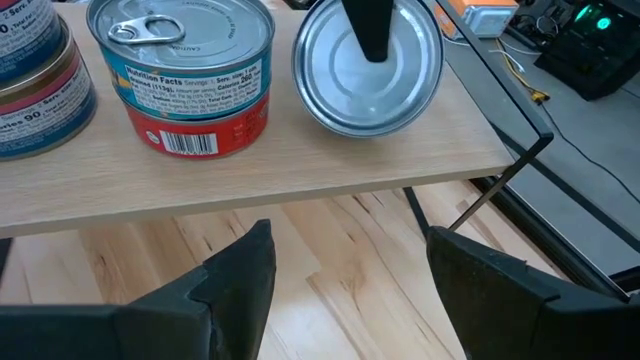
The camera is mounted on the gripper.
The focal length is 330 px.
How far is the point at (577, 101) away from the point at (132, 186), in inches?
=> 104.6 in
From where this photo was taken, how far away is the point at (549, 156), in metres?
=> 1.730 m
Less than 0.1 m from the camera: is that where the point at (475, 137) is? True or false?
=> False
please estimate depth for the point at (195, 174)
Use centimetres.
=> 18.2 cm
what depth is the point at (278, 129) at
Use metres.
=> 0.215 m
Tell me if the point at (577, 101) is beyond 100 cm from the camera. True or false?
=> True
